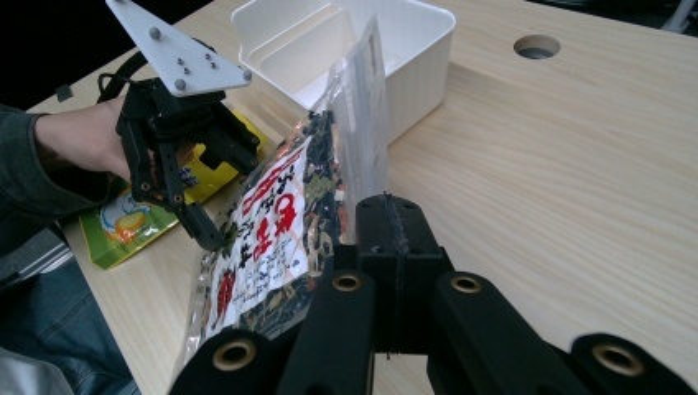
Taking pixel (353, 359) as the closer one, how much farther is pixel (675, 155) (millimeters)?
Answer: 246
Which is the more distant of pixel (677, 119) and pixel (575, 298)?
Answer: pixel (677, 119)
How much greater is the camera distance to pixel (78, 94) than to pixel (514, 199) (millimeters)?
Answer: 252
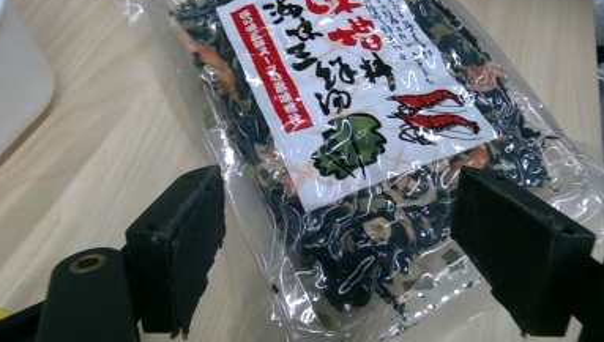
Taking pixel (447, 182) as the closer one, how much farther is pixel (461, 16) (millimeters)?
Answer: 42
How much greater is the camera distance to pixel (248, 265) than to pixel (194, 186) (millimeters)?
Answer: 53
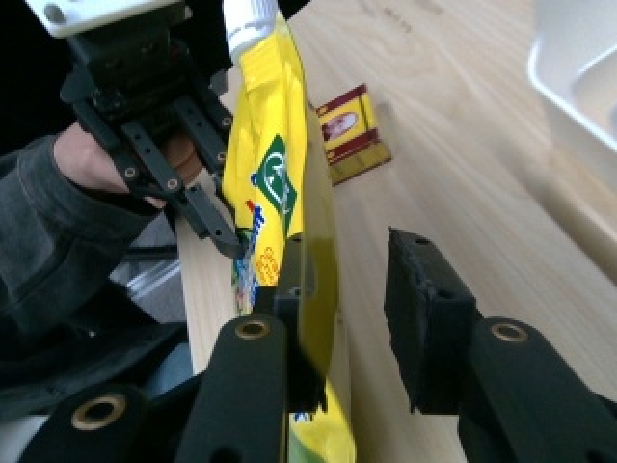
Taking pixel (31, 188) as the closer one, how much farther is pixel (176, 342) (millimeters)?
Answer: 155
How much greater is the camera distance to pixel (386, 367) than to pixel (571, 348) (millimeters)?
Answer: 41
